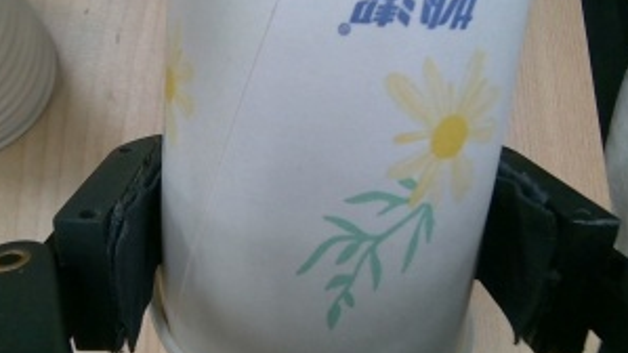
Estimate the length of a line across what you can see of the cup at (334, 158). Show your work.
Actual span ≈ 5.6 cm
Endpoints: (163, 151), (496, 166)
Span in pixels = √((496 − 163)² + (166 − 151)²) = 333 px
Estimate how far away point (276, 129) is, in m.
0.064
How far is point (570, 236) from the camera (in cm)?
6.7
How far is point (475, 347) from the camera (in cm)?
17.1
